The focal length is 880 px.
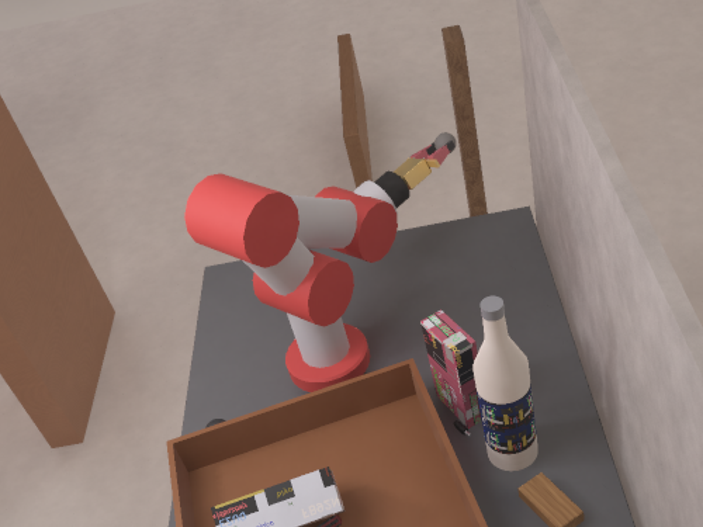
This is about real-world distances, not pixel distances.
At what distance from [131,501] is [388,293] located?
48.32 inches

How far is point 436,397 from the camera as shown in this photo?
4.664ft

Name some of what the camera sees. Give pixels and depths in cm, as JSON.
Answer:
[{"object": "bottle", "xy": [504, 392], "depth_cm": 117.1}, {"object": "block", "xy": [551, 505], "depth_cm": 119.1}, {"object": "box", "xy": [277, 509], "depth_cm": 119.9}]

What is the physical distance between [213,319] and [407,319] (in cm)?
37.8

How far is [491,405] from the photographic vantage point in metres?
1.195

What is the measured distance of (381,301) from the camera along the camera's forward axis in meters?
1.632

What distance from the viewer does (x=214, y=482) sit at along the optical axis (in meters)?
1.380

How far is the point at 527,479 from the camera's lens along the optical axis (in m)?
1.259

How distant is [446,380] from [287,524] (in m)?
0.326

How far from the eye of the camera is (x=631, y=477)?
1.191m

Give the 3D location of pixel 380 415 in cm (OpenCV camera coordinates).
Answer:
(4.6, 24.4, 141.3)

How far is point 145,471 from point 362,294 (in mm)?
1200

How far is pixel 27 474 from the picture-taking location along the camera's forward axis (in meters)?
2.640

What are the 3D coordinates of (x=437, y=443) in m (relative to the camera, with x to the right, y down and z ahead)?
(0.132, 0.276, 1.337)

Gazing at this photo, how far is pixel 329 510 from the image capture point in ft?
3.923
